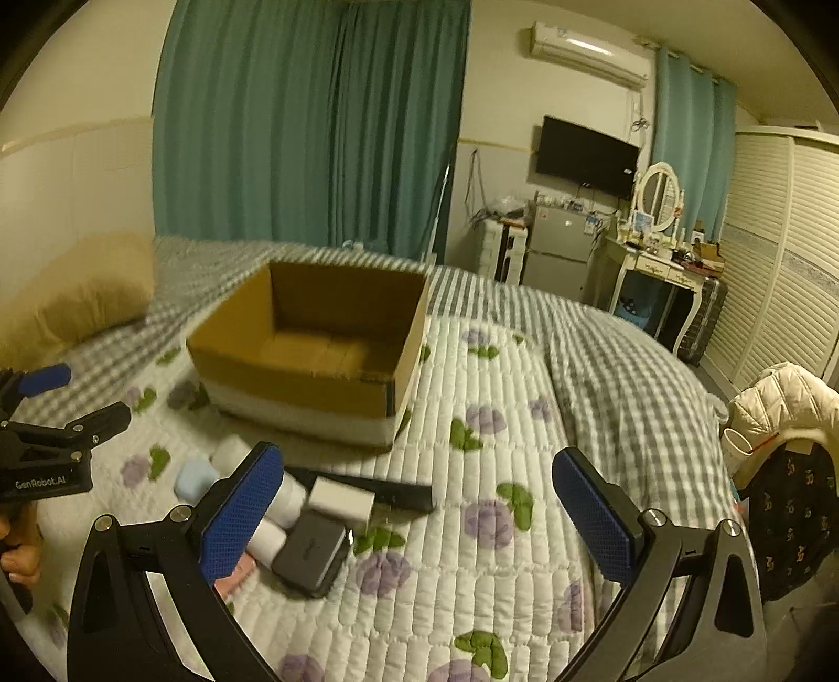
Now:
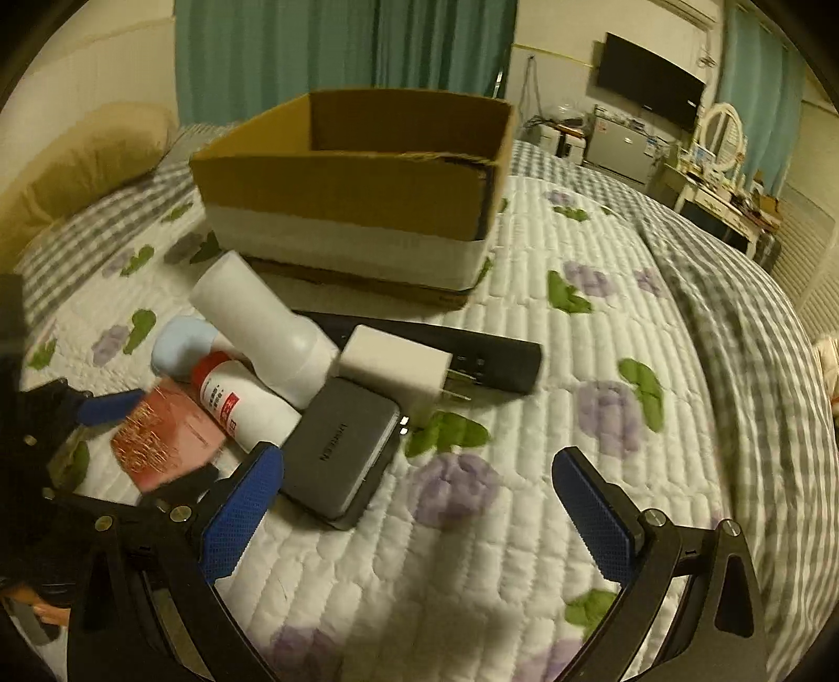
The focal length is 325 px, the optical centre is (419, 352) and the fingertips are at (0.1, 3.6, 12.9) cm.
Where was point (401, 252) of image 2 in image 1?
[341, 425]
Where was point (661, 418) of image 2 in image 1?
[530, 521]
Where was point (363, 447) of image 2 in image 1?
[326, 552]
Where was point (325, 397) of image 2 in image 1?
[301, 524]
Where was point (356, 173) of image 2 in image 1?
[306, 383]
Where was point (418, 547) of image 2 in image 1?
[364, 607]
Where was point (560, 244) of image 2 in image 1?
[468, 388]
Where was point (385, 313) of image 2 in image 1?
[335, 460]
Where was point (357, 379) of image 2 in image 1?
[319, 511]
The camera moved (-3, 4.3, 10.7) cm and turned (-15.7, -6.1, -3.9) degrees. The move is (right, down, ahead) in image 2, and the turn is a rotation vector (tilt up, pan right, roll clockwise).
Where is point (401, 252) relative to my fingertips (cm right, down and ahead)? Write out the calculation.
In image 1: (341, 425)
Lens distortion: too large to triangulate
Depth by eye: about 18.6 cm
Right of the camera: about -1.0 cm
Down from the camera: about -5.9 cm
From the fingertips = (right, down, depth) - fingertips = (-1.0, -5.9, 18.6) - (0.1, 3.6, 12.9) = (-1.1, -9.5, 5.7) cm
Is that point where the fingertips would close? no
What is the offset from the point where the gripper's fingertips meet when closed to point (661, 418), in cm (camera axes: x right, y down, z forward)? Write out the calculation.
In image 1: (530, 521)
Lens distortion: too large to triangulate
Depth by eye: about 14.8 cm
Right of the camera: about 14.2 cm
Down from the camera: about 3.9 cm
From the fingertips = (right, down, depth) - fingertips = (14.2, 3.9, 14.8) - (0.1, 3.6, 12.9) = (14.1, 0.3, 1.9) cm
Is that point where the fingertips would close? no
